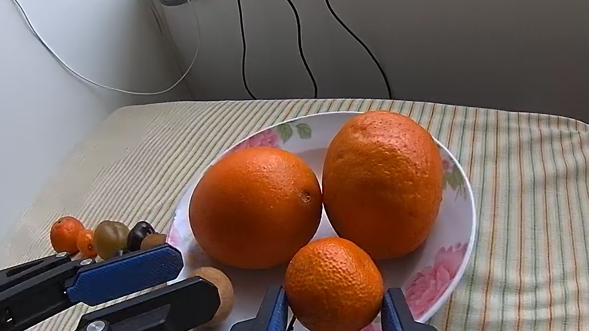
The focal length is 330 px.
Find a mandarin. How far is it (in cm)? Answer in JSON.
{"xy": [333, 286], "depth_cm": 10.8}
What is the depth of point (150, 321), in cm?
9.5
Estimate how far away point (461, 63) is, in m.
0.387
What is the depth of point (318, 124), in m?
0.237
